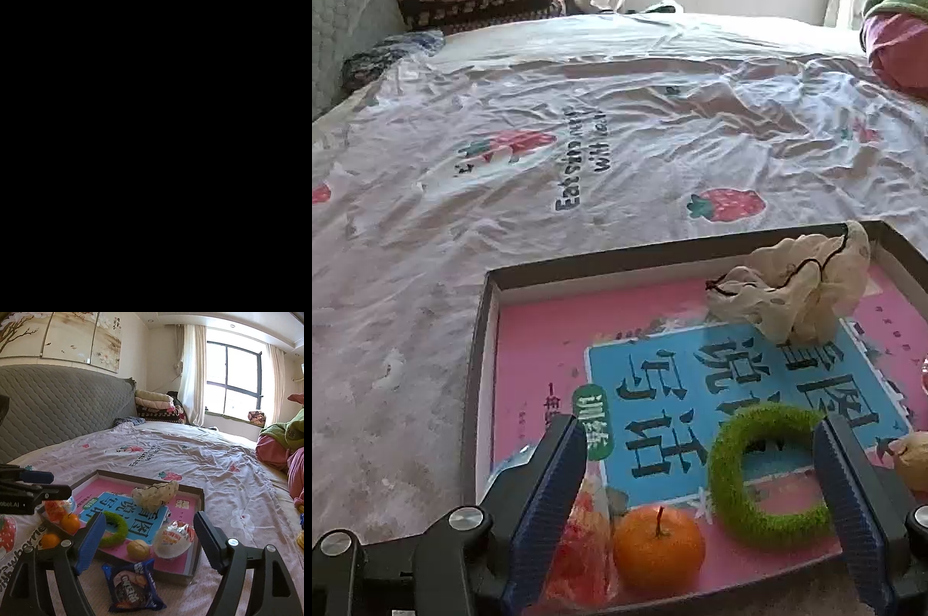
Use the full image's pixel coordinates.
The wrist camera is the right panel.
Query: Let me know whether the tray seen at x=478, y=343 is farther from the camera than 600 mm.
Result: no
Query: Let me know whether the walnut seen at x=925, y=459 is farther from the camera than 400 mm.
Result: no
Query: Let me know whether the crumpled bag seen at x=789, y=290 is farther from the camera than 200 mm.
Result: yes
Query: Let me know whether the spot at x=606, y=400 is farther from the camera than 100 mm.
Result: yes
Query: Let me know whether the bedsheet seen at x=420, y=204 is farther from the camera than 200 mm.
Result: yes
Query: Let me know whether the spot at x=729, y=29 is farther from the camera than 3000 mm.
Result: no
